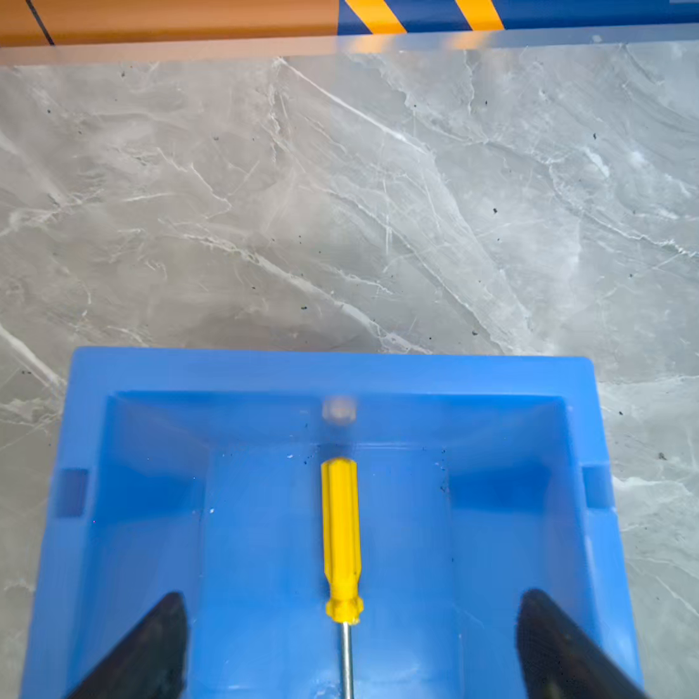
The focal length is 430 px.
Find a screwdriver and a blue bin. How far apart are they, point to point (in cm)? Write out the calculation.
Screwdriver: at (339, 471), depth ≈ 20.8 cm
Blue bin: at (482, 511), depth ≈ 18.8 cm
Difference in the image plane ≈ 6.5 cm
Depth difference = 20.8 - 18.8 = 2.0 cm
Straight-line distance = sqrt(difference in the image plane^2 + depth difference^2) = sqrt(6.5^2 + 2.0^2) = 6.8 cm
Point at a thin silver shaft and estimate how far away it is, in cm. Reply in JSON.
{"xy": [347, 640], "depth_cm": 20.4}
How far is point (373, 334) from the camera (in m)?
0.248
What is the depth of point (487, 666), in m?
0.181
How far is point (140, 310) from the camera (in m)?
0.235
